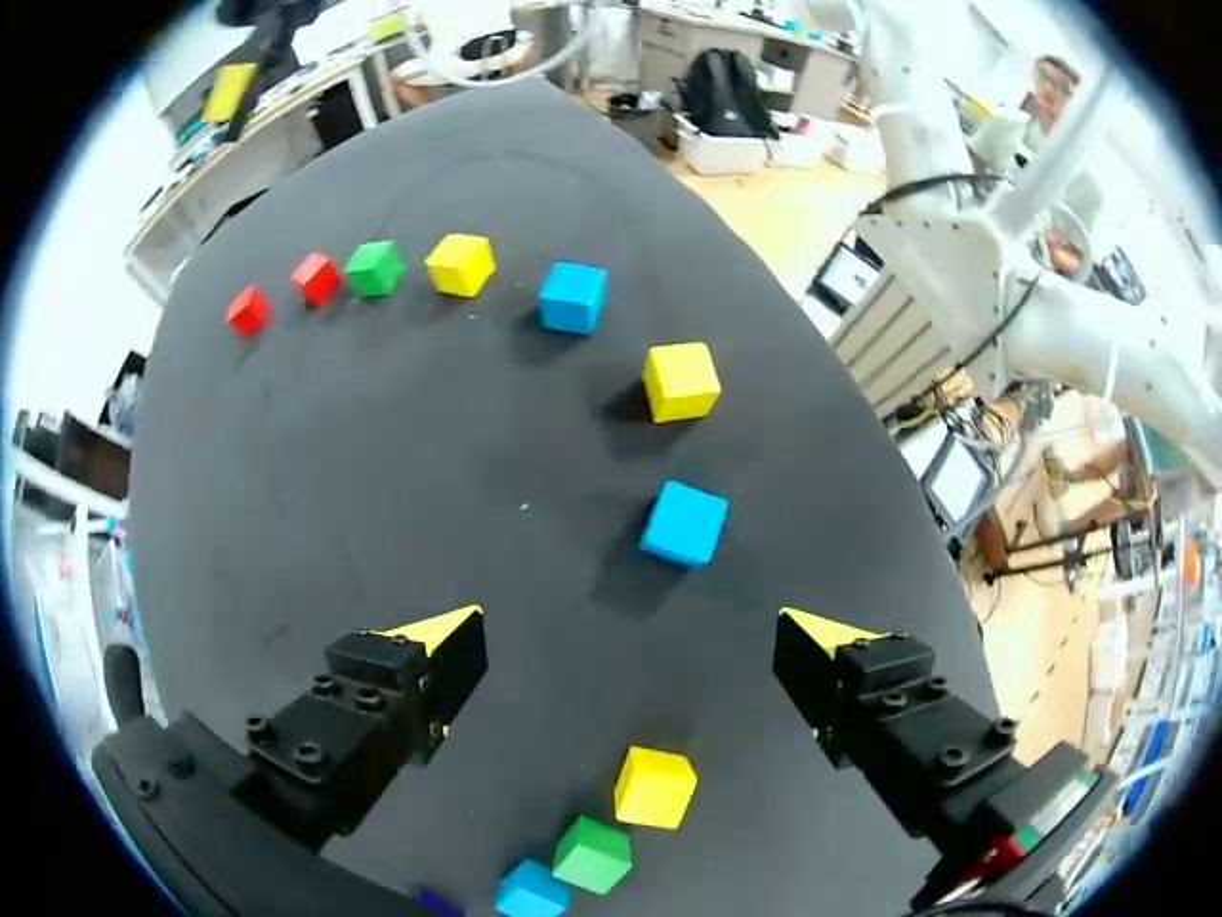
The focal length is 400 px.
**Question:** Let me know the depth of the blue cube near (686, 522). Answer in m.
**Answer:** 0.173 metres

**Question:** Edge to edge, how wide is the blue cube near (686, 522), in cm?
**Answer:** 3.2 centimetres

